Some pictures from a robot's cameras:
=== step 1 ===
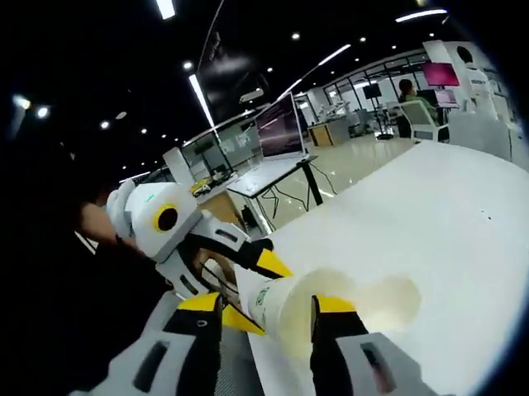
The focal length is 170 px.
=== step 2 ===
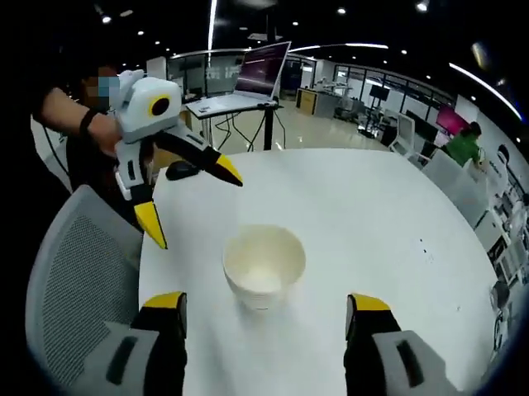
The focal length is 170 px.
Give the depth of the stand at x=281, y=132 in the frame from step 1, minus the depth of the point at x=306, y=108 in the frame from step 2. -3.33 m.
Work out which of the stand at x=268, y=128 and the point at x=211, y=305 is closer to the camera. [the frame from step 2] The point at x=211, y=305.
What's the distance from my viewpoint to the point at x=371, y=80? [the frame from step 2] 3.11 m.
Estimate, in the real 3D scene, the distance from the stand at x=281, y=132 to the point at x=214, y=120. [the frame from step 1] 5.29 m.
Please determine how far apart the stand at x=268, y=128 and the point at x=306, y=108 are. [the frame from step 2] 4.18 m.
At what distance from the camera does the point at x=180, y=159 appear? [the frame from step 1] 5.04 m.
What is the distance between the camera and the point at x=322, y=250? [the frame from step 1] 0.39 m.
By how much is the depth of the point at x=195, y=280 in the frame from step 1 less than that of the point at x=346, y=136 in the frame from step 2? 2.86 m.
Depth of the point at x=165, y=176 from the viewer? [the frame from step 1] 5.16 m.
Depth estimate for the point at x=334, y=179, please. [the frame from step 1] 2.34 m.
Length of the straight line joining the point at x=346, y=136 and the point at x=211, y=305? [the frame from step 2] 3.70 m.
